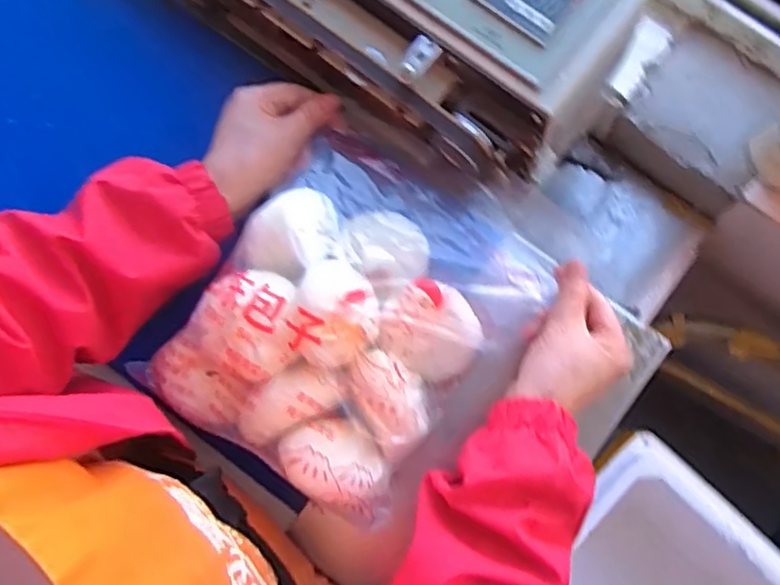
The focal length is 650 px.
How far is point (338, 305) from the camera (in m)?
0.428
